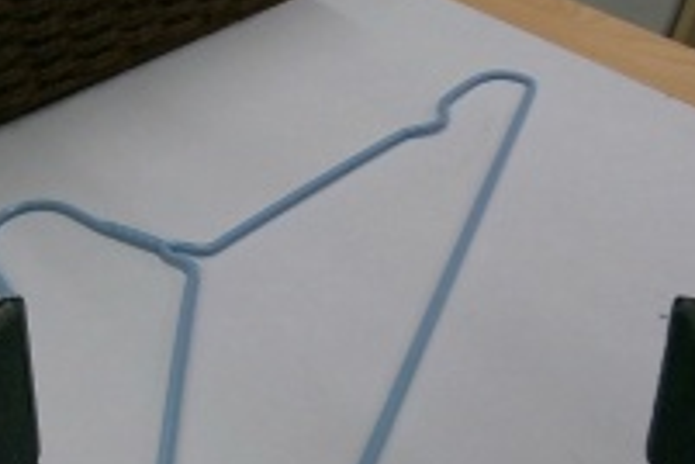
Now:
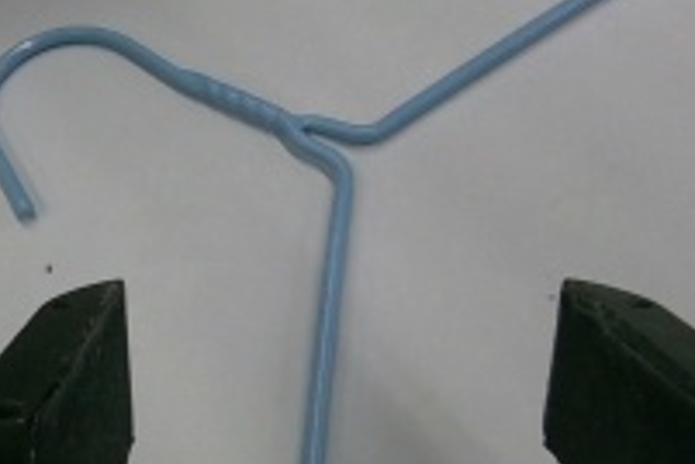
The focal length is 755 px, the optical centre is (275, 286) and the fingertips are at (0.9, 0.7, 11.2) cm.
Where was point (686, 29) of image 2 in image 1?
[388, 188]
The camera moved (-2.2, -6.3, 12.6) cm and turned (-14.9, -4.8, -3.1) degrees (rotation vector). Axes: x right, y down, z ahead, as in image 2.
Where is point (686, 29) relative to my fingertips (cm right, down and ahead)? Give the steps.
In image 1: (388, 188)
Lens distortion: small
Corrected for the turn = (388, 188) rotated by (14.9, 4.8, 3.1) degrees = (476, -18)
Disparity in x = 476 - 686 = -210 px
Pixels from centre = 476 - 275 = 201 px
Depth = (focal length * move right - pixels from centre * move ahead) / disparity = (755 * (-2.2) - 201 * 12.6) / (-210) = (-1661 - 2532.6) / (-210) = -4193.6 / (-210) = 20.0 cm
Right of the camera = (x - centre x) * depth / focal length = (686 - 275) * 20.0 / 755 = 10.9 cm
Down from the camera = (y - centre y) * depth / focal length = (29 - 286) * 20.0 / 755 = -6.8 cm
Offset = (right, down, depth) - fingertips = (10.9, -6.8, 20.0) - (0.9, 0.7, 11.2) = (10.0, -7.5, 8.8) cm
Between the fingers? no
